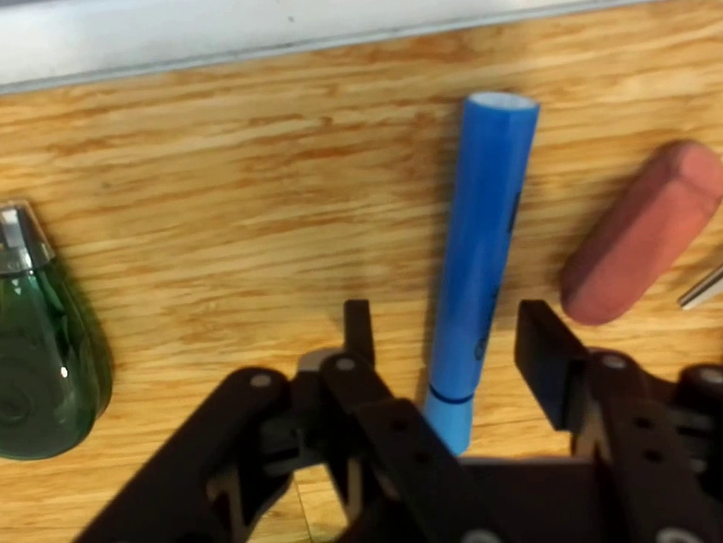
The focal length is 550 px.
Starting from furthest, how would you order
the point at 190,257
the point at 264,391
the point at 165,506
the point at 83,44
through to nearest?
1. the point at 190,257
2. the point at 83,44
3. the point at 264,391
4. the point at 165,506

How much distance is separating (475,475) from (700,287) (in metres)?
0.116

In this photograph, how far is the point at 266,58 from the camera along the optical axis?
0.136m

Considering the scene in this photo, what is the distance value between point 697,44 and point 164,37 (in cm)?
13.3

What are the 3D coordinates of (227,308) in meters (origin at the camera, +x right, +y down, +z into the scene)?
(-0.042, 0.012, 0.172)

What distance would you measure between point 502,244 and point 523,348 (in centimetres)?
3.5

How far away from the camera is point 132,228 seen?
15.7 centimetres

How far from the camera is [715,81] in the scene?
0.143 m

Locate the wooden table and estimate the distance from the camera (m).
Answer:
(220,302), 0.170 m

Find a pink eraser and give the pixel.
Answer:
(646, 234)

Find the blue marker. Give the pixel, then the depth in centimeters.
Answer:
(483, 248), 14.6 centimeters

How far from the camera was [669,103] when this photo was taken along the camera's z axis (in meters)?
0.146

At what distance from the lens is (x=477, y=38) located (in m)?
0.136

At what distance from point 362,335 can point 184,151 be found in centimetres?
6.8

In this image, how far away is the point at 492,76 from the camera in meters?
0.140

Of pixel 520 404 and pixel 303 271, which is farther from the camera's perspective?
pixel 520 404

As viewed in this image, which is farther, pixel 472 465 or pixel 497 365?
pixel 497 365

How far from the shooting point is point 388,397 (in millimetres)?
114

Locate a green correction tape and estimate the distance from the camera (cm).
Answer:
(17, 369), 15.8 cm

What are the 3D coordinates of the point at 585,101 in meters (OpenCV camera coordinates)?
(0.058, -0.044, 0.144)

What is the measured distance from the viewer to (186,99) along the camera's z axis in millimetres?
139
